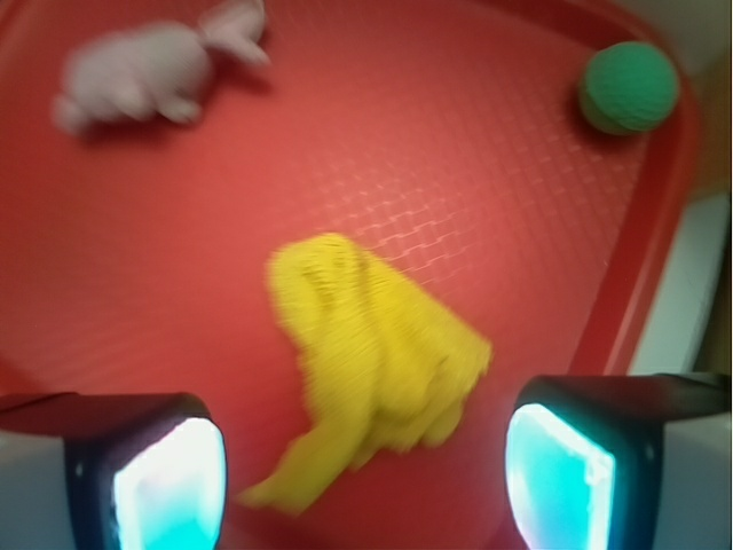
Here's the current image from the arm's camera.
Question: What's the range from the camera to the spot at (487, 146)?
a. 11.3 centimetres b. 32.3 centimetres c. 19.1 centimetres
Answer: c

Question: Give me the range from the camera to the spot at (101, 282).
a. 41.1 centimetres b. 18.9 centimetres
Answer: b

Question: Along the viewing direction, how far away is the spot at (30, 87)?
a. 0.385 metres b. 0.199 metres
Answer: b

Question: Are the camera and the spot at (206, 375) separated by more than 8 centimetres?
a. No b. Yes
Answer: b

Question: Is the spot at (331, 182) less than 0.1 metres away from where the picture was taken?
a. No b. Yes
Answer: a

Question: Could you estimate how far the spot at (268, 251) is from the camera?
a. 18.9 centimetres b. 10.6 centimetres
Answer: a

